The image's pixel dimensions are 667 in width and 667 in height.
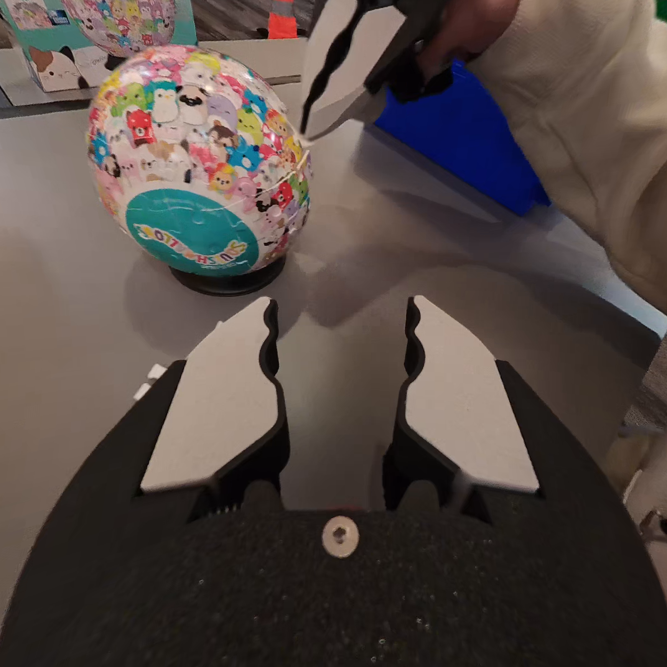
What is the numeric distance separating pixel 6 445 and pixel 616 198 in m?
0.409

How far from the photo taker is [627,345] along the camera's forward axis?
0.266 metres

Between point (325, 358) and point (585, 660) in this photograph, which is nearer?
point (585, 660)

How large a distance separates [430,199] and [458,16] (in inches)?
6.64

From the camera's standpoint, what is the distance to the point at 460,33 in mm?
196

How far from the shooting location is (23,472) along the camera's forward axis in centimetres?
16.3

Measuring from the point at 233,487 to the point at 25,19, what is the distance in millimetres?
507

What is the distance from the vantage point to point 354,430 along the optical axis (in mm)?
195

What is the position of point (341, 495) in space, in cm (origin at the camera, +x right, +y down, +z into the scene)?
(0.5, 9.0, 17.5)

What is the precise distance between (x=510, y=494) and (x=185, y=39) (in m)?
0.585

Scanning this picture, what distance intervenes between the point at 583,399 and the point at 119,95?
34.1 centimetres

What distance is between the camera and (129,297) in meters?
0.225

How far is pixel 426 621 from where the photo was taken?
42mm

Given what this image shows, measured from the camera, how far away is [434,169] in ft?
1.269

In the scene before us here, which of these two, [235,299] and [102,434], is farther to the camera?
[235,299]

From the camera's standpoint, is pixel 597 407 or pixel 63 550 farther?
pixel 597 407

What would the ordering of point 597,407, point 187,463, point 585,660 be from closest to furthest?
point 585,660 < point 187,463 < point 597,407

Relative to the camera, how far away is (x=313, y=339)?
0.227 metres

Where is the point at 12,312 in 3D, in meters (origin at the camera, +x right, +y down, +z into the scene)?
(-0.207, -0.014, 0.208)

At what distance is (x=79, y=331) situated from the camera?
0.208m

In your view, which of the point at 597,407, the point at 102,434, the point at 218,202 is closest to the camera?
the point at 218,202

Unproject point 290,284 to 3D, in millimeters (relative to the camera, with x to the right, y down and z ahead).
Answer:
(-34, -41, 253)

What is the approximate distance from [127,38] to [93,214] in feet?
0.892
